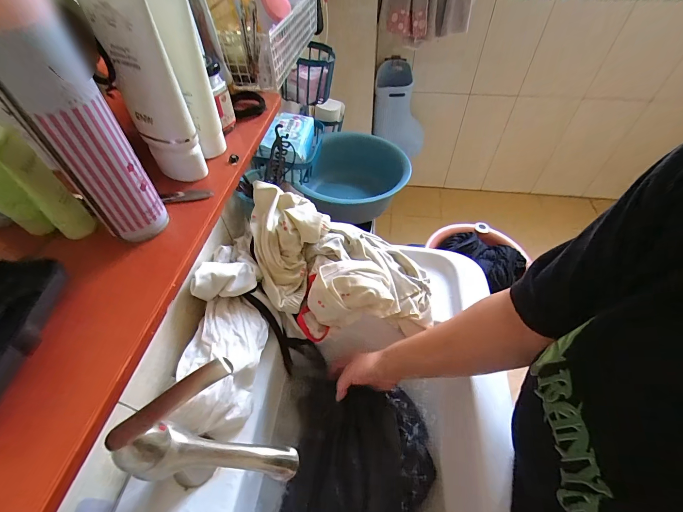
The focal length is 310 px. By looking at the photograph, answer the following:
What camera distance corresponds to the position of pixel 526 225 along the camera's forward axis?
6.612ft

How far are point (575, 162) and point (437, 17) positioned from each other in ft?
4.014

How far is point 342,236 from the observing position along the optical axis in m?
0.521

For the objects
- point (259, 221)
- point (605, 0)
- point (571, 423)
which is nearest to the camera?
point (571, 423)

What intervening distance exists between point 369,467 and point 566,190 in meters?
1.995

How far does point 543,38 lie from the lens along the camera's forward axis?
1223 mm

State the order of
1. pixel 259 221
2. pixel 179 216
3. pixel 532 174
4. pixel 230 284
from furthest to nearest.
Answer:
1. pixel 532 174
2. pixel 259 221
3. pixel 230 284
4. pixel 179 216

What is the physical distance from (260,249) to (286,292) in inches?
3.05

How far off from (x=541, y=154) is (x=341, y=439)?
71.57 inches

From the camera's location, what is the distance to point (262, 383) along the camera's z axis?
18.39 inches

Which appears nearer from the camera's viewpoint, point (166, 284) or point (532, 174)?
point (166, 284)

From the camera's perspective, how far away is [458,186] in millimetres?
1960

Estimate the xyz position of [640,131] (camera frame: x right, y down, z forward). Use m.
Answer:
(1.443, -0.601, 1.518)

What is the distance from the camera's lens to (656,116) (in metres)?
1.457

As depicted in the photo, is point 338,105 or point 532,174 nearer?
point 338,105

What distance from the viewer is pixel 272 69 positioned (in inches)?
16.88

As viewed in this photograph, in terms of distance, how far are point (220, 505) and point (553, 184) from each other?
2110 mm

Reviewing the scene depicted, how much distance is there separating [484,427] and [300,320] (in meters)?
0.298

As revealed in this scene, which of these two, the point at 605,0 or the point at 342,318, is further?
the point at 605,0

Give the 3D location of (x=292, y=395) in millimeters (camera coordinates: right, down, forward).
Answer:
(-80, 226, 508)

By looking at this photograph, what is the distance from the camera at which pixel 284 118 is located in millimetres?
669

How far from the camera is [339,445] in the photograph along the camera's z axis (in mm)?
474

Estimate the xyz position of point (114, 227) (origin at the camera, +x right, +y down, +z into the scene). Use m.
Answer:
(-0.173, -0.022, 0.240)
